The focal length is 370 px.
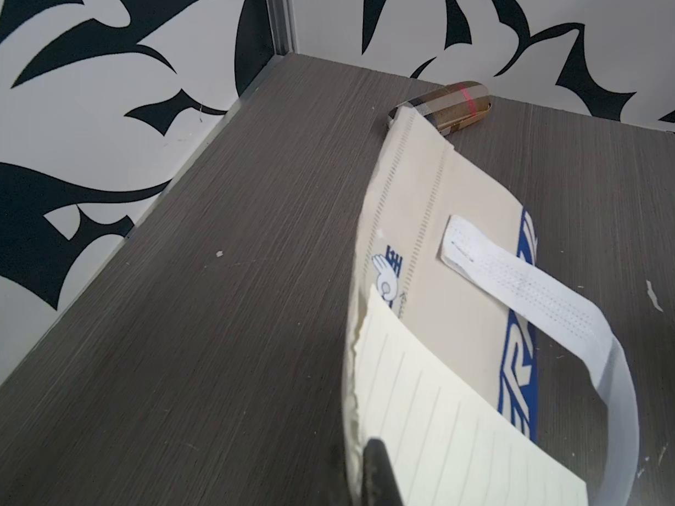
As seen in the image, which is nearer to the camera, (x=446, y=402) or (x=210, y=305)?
(x=446, y=402)

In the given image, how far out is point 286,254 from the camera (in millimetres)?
410

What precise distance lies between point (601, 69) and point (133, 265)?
696mm

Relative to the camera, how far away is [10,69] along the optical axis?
306 millimetres

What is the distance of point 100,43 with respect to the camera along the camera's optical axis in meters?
0.37

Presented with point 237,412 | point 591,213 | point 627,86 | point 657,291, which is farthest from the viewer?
point 627,86

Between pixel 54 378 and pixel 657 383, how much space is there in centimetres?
54.2

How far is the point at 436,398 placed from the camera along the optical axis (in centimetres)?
12.2

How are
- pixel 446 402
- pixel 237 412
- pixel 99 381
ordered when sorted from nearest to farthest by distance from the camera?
pixel 446 402, pixel 237 412, pixel 99 381

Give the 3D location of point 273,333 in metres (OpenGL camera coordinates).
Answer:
(-0.060, -0.072, -0.357)

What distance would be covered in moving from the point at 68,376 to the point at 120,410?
0.212 feet

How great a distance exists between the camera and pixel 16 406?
1.071 feet

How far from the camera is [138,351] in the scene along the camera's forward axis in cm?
35.1

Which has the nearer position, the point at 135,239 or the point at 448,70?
the point at 135,239

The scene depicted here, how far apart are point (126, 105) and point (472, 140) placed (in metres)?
0.43

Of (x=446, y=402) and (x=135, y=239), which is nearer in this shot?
(x=446, y=402)

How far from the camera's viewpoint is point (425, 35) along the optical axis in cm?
59.6

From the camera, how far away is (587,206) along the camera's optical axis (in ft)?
1.44

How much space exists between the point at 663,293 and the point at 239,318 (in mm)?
435

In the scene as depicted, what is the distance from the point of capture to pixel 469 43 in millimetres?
581

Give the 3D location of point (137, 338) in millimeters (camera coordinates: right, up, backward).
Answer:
(-191, -77, -359)

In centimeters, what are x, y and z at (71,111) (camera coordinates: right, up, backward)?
(-25.3, 12.7, -35.9)

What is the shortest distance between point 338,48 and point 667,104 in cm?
53.4
